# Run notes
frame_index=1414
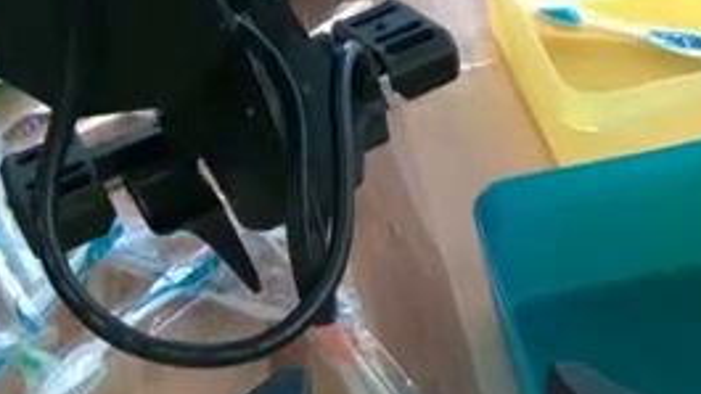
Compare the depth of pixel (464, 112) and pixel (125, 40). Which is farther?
pixel (464, 112)
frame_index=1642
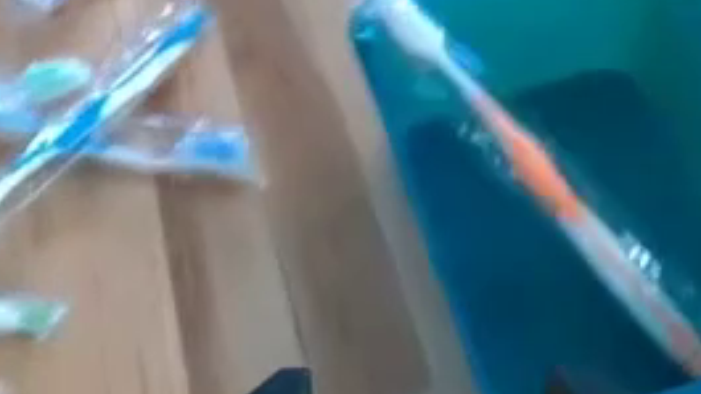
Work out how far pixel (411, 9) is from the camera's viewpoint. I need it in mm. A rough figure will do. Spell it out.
three hundred thirteen millimetres
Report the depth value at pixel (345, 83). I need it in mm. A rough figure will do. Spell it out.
three hundred ninety-six millimetres
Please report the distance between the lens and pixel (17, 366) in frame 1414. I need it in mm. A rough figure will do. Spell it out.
three hundred eighty millimetres
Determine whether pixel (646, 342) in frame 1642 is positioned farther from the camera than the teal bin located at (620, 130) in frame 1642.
no
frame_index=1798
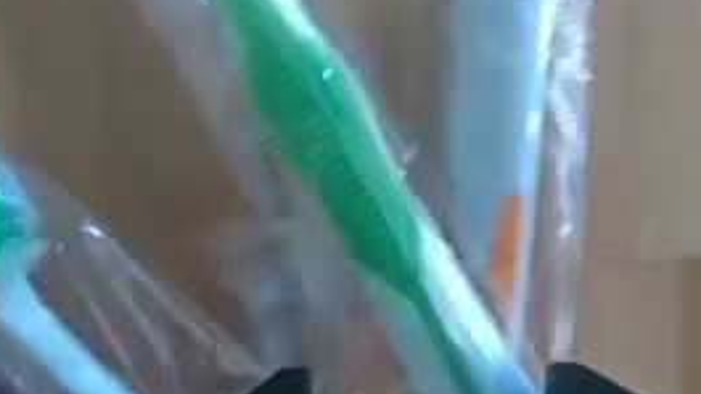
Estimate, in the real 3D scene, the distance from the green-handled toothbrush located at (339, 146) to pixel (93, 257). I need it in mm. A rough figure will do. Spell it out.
forty millimetres
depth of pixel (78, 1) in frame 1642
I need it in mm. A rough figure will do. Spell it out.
four hundred sixty-one millimetres
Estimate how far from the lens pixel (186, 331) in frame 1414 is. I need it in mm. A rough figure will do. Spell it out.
three hundred ninety-one millimetres
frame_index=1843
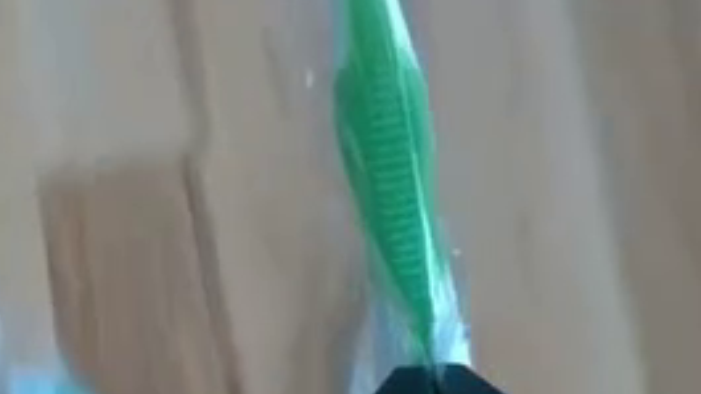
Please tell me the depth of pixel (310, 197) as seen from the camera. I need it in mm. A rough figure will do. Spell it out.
one hundred ninety-eight millimetres
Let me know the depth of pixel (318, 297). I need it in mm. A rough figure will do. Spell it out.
one hundred ninety-three millimetres
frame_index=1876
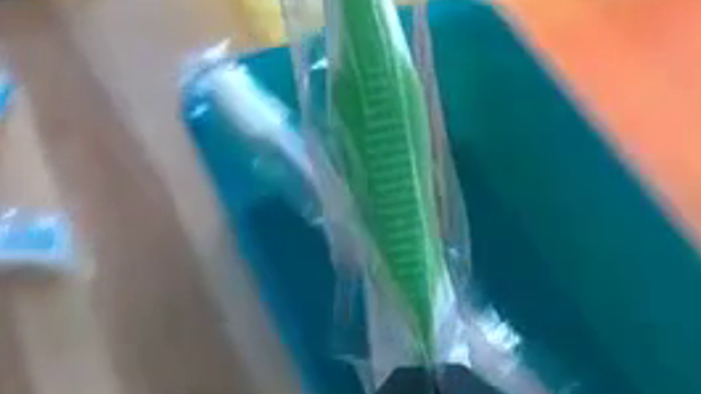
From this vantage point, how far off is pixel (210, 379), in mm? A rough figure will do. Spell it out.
three hundred three millimetres
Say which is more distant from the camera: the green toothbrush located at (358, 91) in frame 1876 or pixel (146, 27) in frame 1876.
pixel (146, 27) in frame 1876
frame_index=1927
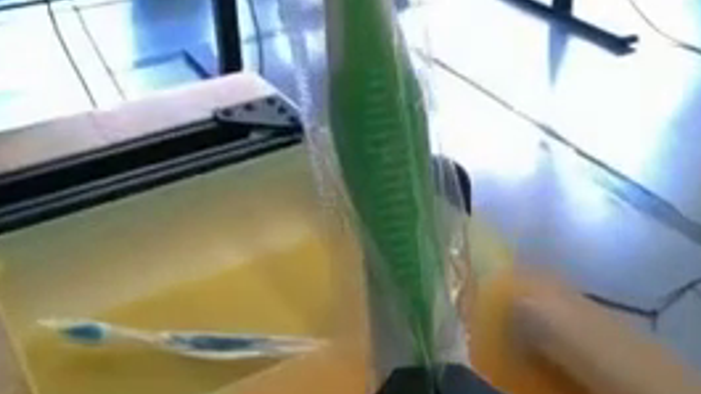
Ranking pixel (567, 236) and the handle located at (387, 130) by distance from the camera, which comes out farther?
pixel (567, 236)
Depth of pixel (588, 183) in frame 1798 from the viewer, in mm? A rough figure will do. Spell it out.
one hundred twenty-one millimetres
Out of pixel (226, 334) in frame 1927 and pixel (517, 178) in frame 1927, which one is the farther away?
pixel (517, 178) in frame 1927
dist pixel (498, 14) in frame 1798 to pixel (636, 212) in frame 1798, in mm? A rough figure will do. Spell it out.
thirty-four millimetres
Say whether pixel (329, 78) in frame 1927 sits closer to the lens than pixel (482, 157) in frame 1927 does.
yes
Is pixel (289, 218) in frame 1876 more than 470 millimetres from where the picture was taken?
no
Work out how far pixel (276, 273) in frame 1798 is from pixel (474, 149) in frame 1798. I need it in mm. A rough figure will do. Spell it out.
thirty-three millimetres
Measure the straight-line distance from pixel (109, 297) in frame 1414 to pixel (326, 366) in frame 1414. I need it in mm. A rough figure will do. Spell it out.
one hundred twelve millimetres
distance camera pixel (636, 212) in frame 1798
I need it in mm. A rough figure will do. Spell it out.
one hundred twenty-one millimetres
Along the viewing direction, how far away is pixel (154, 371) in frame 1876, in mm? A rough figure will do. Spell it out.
three hundred six millimetres
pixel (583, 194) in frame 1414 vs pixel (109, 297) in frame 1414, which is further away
pixel (109, 297) in frame 1414
